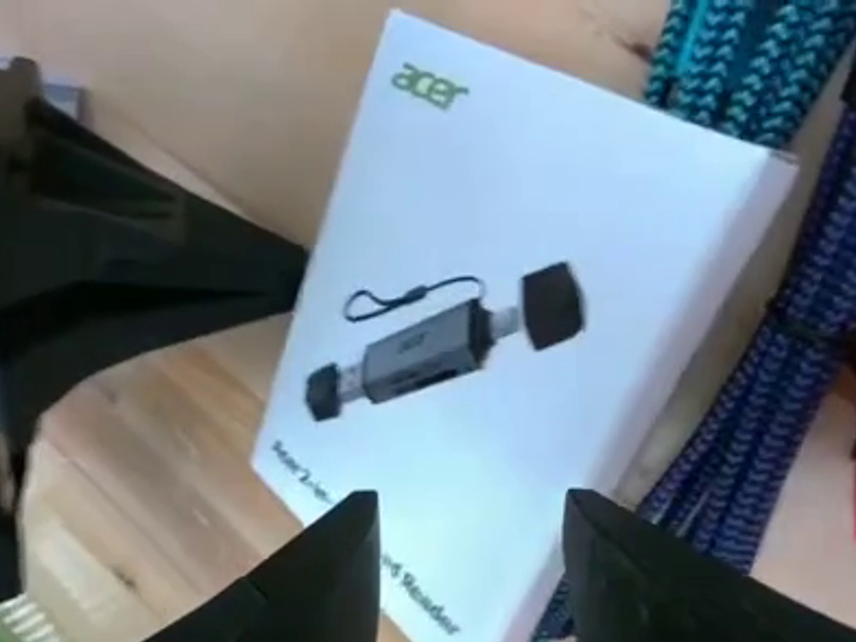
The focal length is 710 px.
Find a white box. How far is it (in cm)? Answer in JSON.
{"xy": [518, 173], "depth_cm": 12.5}
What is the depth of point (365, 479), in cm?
16.0
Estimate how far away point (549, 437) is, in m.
0.13
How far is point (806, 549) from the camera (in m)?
0.14
